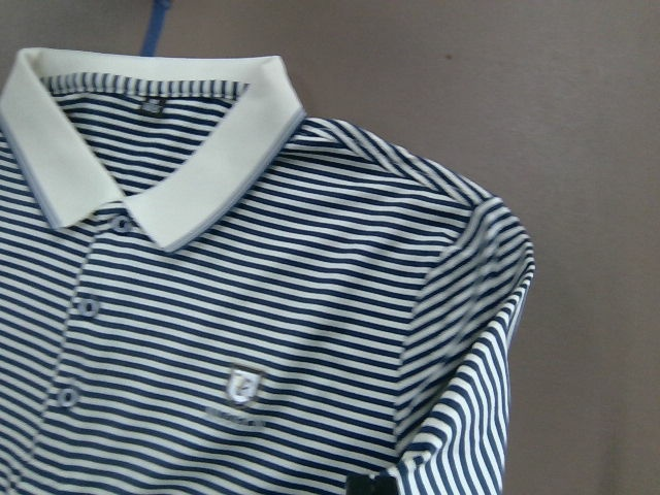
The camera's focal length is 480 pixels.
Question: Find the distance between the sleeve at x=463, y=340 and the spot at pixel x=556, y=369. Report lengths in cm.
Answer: 4.9 centimetres

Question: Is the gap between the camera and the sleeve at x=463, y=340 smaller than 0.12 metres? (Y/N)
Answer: N

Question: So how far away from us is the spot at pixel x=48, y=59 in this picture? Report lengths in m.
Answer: 0.292 metres

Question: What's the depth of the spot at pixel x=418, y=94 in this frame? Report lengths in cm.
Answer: 27.5 centimetres

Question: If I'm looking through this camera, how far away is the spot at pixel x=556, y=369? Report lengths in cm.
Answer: 23.6 centimetres

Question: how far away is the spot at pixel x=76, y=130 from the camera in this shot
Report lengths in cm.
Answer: 29.5 centimetres

